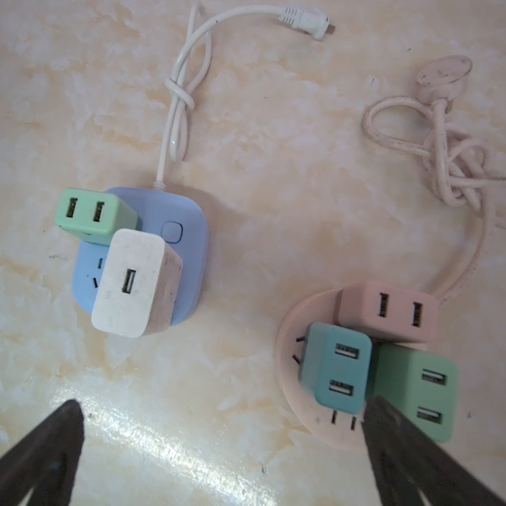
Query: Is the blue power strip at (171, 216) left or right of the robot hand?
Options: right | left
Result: left
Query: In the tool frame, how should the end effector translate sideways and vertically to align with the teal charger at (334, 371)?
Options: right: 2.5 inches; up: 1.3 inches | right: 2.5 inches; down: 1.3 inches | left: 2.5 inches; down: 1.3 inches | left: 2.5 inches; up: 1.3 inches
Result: right: 2.5 inches; down: 1.3 inches
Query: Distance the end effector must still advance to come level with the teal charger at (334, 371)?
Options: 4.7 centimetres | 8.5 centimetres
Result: 4.7 centimetres
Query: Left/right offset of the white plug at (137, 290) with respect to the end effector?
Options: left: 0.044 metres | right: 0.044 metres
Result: left: 0.044 metres
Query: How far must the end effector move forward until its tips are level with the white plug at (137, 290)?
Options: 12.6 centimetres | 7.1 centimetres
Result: 7.1 centimetres
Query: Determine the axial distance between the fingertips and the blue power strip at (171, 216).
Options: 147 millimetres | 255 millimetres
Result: 147 millimetres
